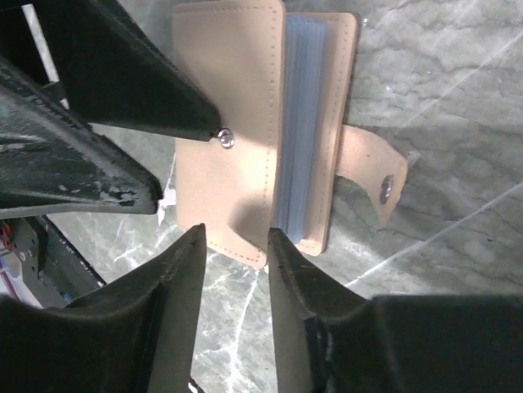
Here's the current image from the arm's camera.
[request] How much more must the gripper move forward for its fingers to be level with the card holder at pixel 228,32? Report lengths in cm. No need to be exact.
[reply] 5 cm.
[request] am I lined up on the card holder at pixel 228,32 to within 4.3 cm
Answer yes or no.
[reply] No.
